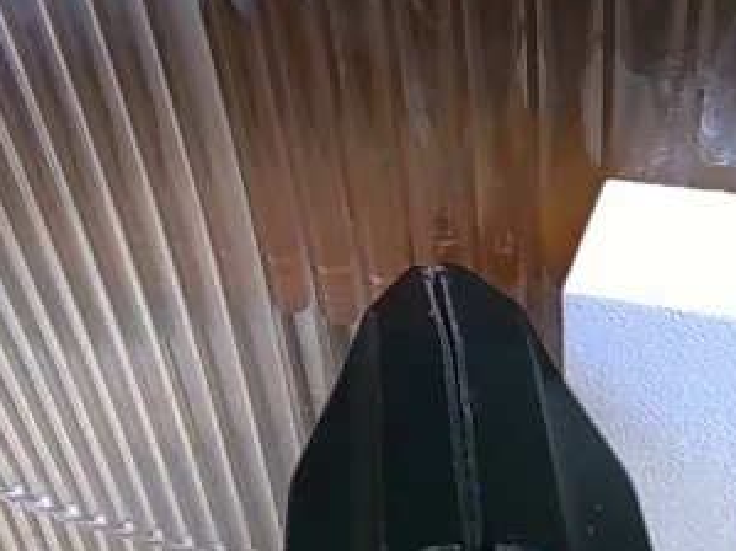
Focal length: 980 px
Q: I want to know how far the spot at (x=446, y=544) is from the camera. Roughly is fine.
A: 3 in from the camera.
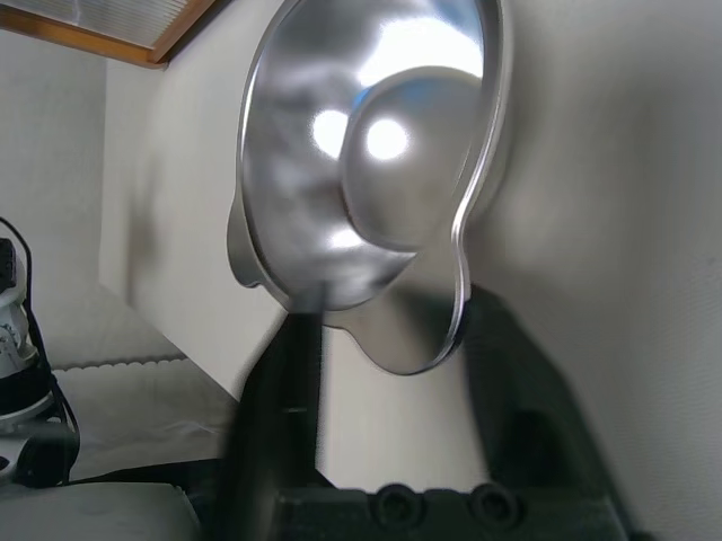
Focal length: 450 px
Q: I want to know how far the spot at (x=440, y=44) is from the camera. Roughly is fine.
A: 5 in from the camera.
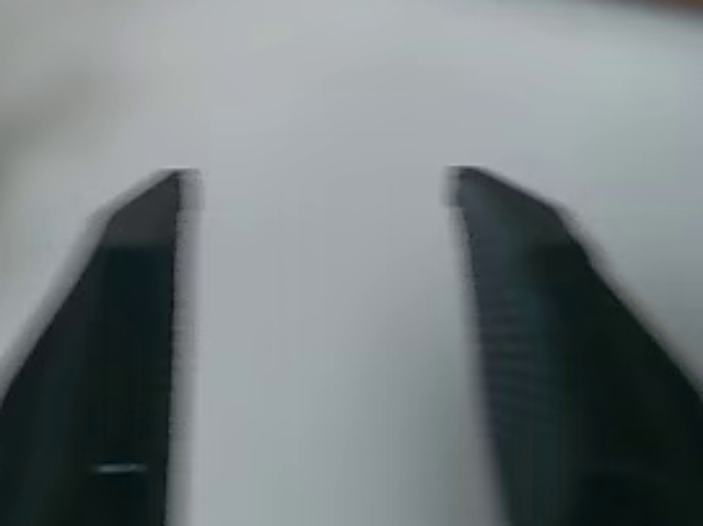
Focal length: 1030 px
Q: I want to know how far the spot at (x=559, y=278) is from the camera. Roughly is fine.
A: 4 in from the camera.
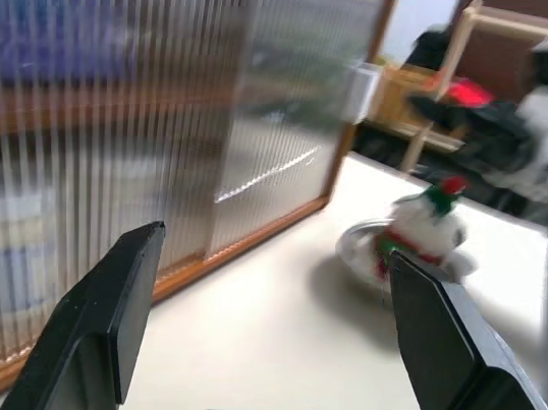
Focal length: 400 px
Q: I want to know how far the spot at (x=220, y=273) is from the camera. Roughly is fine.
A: 15 in from the camera.
